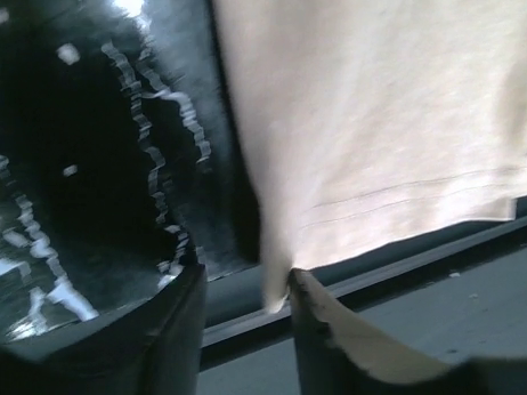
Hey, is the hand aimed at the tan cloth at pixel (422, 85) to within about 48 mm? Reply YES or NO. NO.
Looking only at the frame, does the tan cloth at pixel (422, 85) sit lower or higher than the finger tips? Higher.
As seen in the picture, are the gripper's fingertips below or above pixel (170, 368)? Above.
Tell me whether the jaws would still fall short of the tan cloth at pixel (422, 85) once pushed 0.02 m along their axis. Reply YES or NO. YES.
